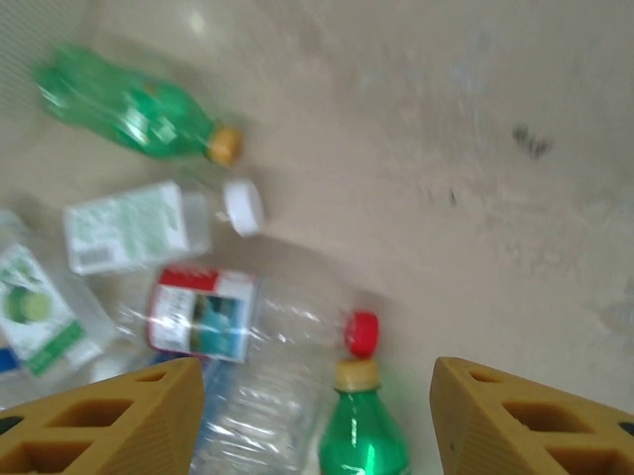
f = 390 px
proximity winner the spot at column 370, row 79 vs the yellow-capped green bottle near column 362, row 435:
yellow-capped green bottle near column 362, row 435
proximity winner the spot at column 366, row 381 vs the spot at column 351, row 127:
spot at column 366, row 381
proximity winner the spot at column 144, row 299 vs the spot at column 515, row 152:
spot at column 144, row 299
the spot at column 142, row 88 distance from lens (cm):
28.7
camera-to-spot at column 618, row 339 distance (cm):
27.6
